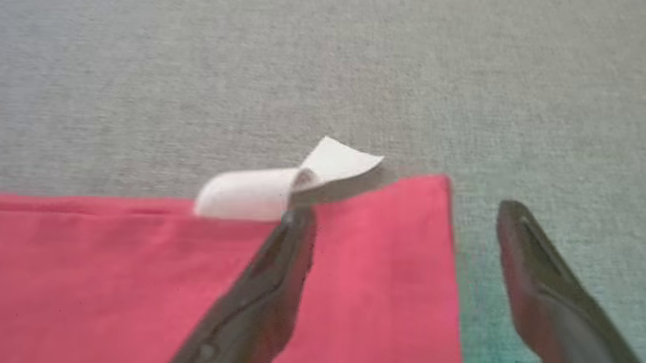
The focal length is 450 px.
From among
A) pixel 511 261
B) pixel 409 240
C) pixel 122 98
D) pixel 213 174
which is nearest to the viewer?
pixel 511 261

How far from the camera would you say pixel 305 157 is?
0.525 ft

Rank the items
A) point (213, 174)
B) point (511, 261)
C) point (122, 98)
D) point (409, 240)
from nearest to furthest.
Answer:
point (511, 261) < point (409, 240) < point (213, 174) < point (122, 98)

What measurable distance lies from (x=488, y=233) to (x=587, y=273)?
33 millimetres

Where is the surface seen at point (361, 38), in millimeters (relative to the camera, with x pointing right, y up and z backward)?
(17, 62, -194)

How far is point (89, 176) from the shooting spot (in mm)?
163

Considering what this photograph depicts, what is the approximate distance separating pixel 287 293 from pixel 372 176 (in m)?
0.073

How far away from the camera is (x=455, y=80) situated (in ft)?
0.581

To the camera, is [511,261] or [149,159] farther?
[149,159]

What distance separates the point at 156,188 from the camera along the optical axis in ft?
0.519

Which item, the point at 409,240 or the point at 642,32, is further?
the point at 642,32

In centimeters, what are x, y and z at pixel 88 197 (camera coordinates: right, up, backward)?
(-7.4, -0.5, -15.7)

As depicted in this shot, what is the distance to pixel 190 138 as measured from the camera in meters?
0.168

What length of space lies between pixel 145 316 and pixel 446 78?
0.134 metres

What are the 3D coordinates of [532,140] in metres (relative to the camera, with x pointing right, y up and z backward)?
(0.078, 0.015, -0.159)

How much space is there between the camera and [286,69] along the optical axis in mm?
185

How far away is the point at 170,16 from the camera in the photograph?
210 millimetres

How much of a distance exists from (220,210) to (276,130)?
0.040 metres

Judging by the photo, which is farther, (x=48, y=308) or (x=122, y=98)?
(x=122, y=98)

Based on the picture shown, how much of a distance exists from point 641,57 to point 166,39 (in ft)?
0.681

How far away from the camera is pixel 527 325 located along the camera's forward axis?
8.2 cm

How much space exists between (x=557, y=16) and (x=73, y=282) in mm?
219

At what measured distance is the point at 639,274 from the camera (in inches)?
5.07
